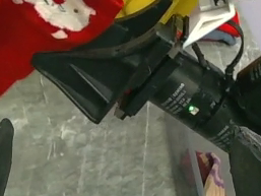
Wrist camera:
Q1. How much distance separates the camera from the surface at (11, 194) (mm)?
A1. 516 mm

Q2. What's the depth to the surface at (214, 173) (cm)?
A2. 67.0 cm

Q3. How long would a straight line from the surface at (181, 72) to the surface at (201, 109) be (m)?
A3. 0.037 m

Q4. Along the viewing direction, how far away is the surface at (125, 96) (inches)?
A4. 13.6 in

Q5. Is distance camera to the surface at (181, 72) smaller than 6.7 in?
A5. no

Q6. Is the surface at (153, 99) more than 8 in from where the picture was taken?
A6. yes

